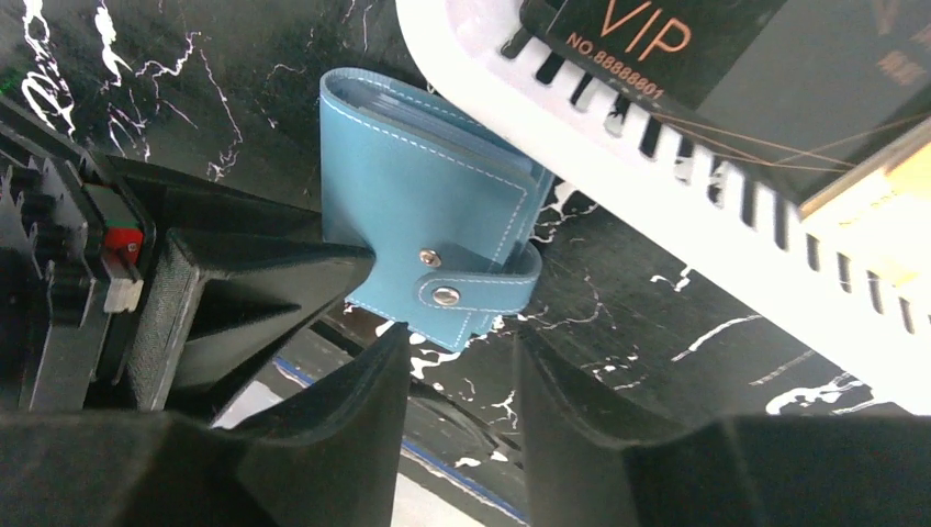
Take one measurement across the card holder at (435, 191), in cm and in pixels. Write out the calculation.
Real span ≈ 8.4 cm
Opposite edges: (322, 165), (540, 270)
Span in the image = √((540 − 322)² + (270 − 165)²) = 242 px
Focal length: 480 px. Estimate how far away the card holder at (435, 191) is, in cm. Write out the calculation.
Depth = focal length × real span ÷ span in the image = 480 × 8.4 ÷ 242 = 16.7 cm
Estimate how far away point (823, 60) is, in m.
0.095
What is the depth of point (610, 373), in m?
0.210
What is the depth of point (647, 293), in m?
0.172
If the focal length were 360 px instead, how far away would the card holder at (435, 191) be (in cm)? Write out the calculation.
Depth = focal length × real span ÷ span in the image = 360 × 8.4 ÷ 242 = 12.5 cm
